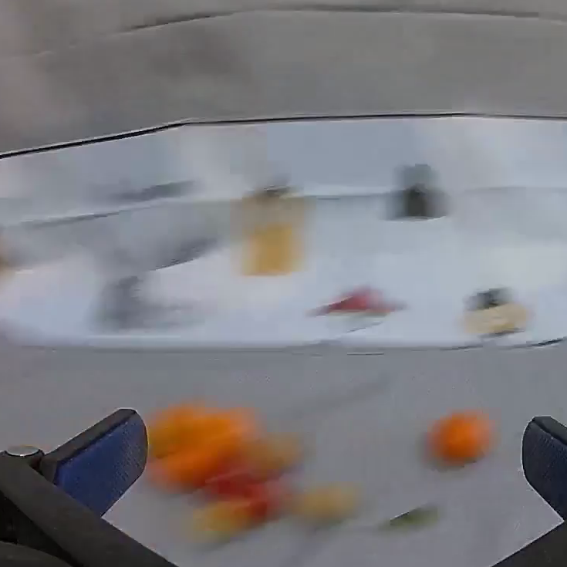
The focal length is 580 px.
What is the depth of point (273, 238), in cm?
65.3
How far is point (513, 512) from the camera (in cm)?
34.4
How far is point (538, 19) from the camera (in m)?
0.617
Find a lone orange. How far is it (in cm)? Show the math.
Location: (460, 437)
Edge pixels: (459, 412), (459, 467)
Size in the image = 467 - 412 = 55 px
Physical size: about 3.9 cm
Distance = focal length * physical size / size in the image = 580 * 3.9 / 55 = 41.1 cm
